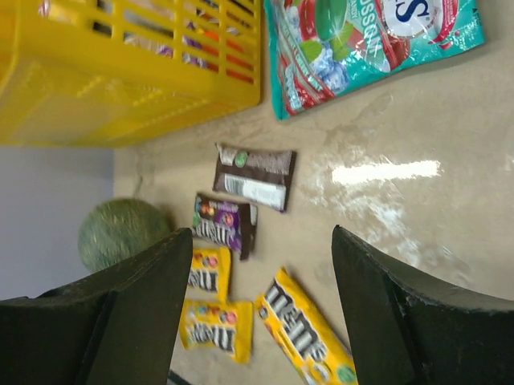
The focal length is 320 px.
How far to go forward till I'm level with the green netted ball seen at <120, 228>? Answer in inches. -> 5.5 inches.
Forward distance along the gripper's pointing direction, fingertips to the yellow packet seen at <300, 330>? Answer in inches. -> 0.2 inches.
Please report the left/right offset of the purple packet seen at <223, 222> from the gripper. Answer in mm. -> Left: 44 millimeters.
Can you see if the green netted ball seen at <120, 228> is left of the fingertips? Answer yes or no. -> Yes.
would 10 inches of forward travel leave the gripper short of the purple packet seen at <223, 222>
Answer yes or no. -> No.
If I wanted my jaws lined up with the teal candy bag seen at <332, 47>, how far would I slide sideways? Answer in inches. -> Right: 2.2 inches.
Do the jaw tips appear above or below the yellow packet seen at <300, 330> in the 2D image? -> Above.
